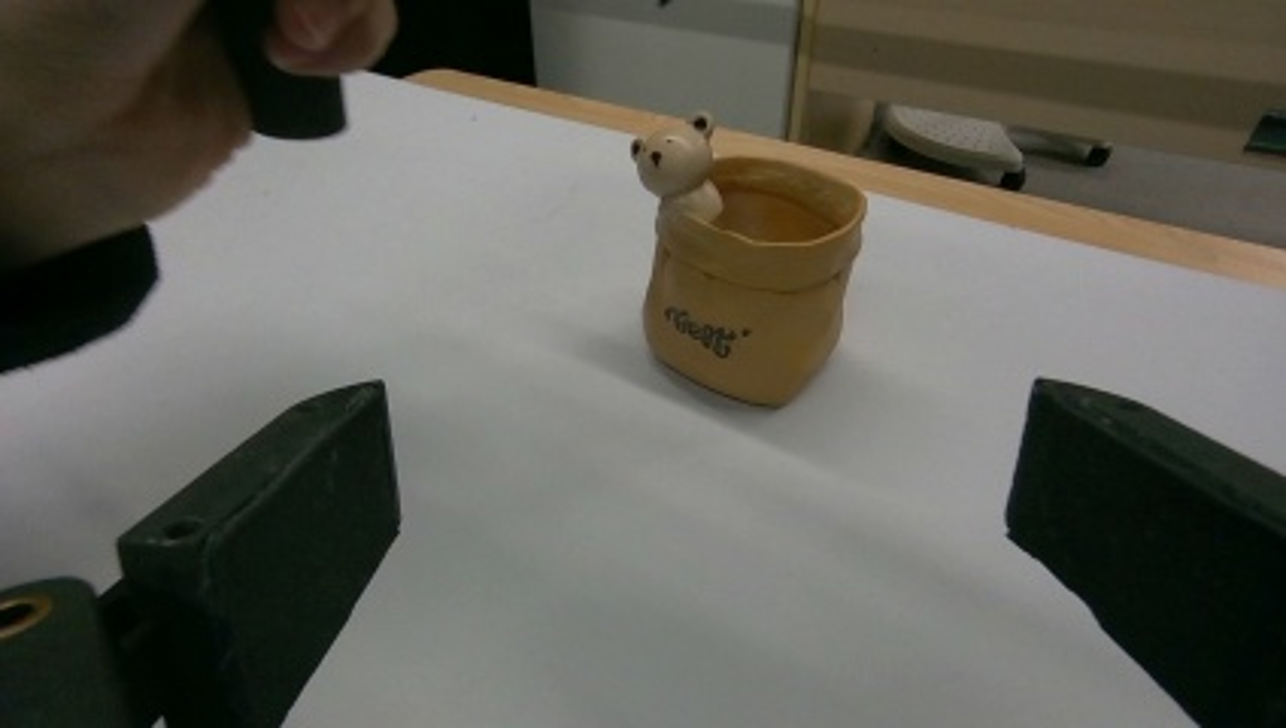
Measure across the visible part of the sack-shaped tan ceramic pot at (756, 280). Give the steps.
Physical size ≈ 9.7 cm
Edges: (675, 371), (773, 159)
Apparent size = √((773 - 675)² + (371 - 159)²) = 234 px
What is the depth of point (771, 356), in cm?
25.2
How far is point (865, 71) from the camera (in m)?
1.387
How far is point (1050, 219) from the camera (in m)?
0.424
